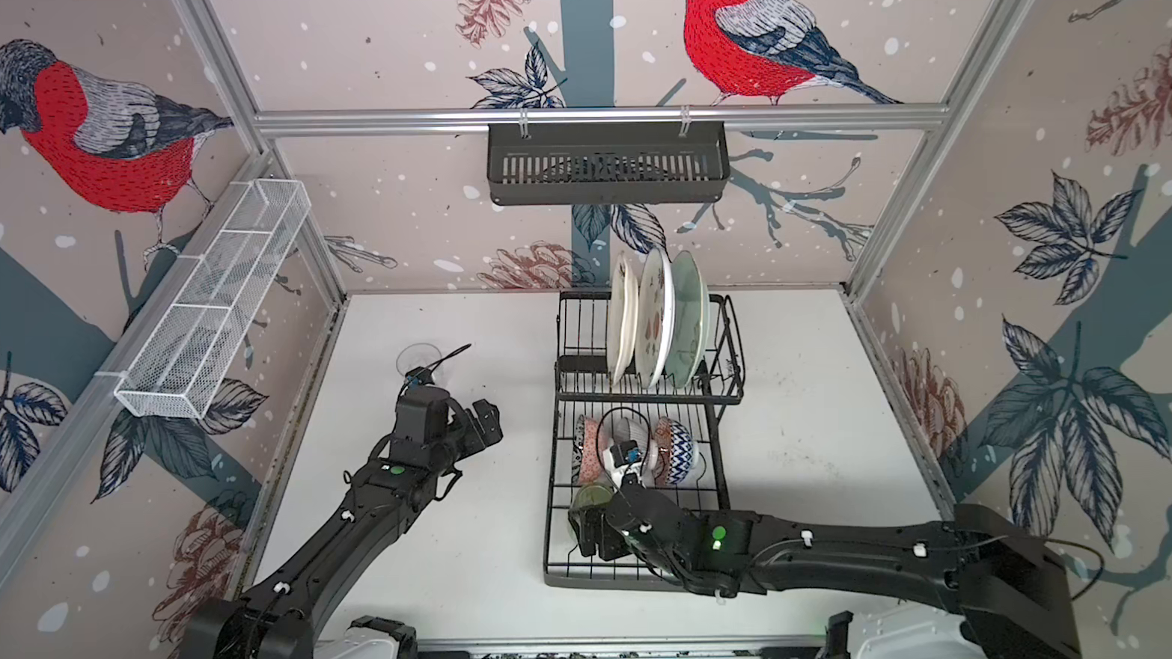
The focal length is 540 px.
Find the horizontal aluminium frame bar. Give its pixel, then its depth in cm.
(266, 121), 94.1 cm
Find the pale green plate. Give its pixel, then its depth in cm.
(686, 354), 69.2 cm
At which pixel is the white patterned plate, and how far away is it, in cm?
(658, 346), 69.2 cm
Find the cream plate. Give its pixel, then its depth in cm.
(622, 331), 69.6 cm
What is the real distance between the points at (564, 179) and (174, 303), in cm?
67.6
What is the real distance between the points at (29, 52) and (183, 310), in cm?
31.9
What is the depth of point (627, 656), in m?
0.776
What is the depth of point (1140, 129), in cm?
62.2
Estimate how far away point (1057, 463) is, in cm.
74.4
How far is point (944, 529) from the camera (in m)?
0.466
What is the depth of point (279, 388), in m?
1.124
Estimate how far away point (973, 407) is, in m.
0.911
